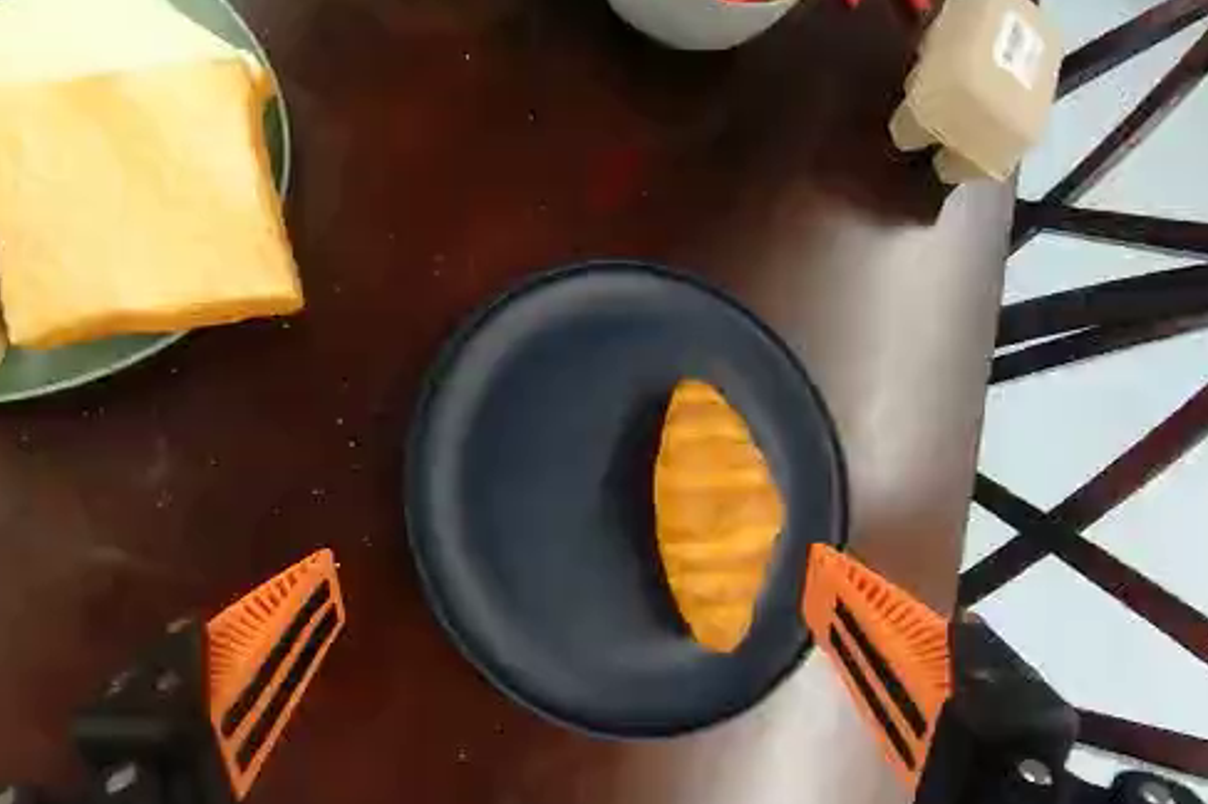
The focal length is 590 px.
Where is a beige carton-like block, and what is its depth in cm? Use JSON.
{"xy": [983, 85], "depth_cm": 39.8}
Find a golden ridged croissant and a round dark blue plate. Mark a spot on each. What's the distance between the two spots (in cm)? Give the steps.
Golden ridged croissant: pixel (715, 517), depth ≈ 30.1 cm
Round dark blue plate: pixel (527, 502), depth ≈ 31.0 cm
Offset in the image plane ≈ 9.7 cm
Depth offset = 31.0 - 30.1 = 0.9 cm
Distance = √(offset in the image plane² + depth offset²) = √(9.7² + 0.9²) = 9.7 cm
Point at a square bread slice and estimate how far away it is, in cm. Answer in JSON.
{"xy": [130, 202], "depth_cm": 24.7}
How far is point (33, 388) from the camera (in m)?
0.24
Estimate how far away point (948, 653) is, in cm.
12.6
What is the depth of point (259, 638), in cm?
13.6
